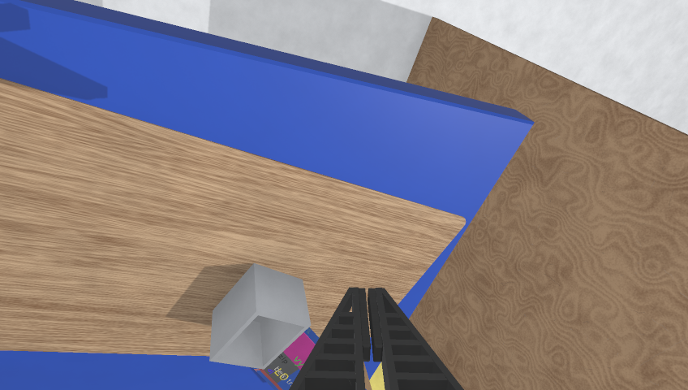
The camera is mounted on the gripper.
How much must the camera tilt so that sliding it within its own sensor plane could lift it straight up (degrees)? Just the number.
50

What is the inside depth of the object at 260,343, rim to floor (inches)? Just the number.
1.8

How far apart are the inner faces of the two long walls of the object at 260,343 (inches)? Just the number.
1.8

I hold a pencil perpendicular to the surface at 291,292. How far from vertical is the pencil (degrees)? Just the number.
90

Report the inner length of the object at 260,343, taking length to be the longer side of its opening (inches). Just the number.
2.5

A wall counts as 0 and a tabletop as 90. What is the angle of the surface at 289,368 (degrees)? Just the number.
61

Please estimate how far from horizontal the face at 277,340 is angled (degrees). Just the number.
90

